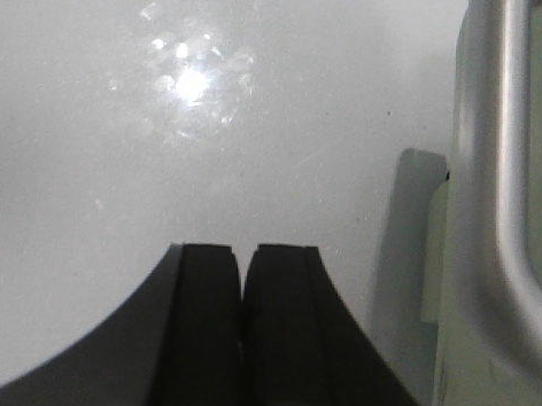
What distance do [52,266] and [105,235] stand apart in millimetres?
33

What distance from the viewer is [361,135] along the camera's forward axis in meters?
0.385

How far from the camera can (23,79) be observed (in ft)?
1.130

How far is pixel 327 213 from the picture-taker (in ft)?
1.197

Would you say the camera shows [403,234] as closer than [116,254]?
No

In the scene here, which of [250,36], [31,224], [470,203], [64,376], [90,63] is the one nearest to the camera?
[64,376]

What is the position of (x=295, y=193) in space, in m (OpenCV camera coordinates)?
(0.016, -0.006, 0.364)

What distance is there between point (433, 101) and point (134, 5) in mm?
221

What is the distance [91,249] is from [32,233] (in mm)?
34

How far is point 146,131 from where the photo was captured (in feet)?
1.158

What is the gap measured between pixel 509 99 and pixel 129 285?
24.3 cm

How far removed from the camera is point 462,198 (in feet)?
0.475

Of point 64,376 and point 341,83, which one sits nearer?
point 64,376

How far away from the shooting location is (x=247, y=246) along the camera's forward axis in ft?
1.143

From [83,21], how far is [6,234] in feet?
0.486

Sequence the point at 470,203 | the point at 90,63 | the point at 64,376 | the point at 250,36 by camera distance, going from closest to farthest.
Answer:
the point at 64,376 → the point at 470,203 → the point at 90,63 → the point at 250,36

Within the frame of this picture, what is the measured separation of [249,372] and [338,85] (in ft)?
1.087

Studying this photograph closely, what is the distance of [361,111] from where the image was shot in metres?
0.390

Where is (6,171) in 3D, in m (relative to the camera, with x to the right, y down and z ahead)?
(-0.157, -0.019, 0.328)

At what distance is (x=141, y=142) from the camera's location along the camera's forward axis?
35.0 cm

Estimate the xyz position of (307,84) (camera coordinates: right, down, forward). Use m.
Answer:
(0.025, -0.082, 0.387)

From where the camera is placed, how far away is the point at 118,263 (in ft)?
1.078

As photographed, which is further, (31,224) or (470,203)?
(31,224)
